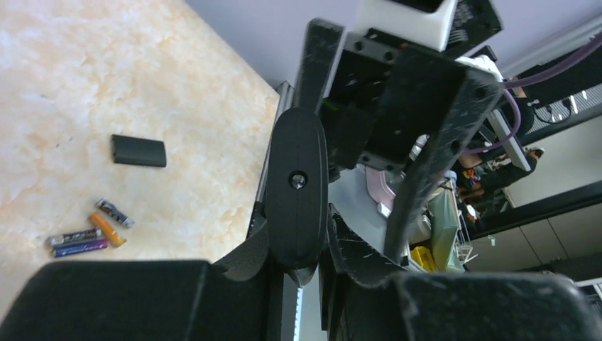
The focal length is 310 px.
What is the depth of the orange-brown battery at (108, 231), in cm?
31.0
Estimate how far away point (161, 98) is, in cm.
45.9
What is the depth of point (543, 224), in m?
3.615
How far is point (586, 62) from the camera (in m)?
0.737
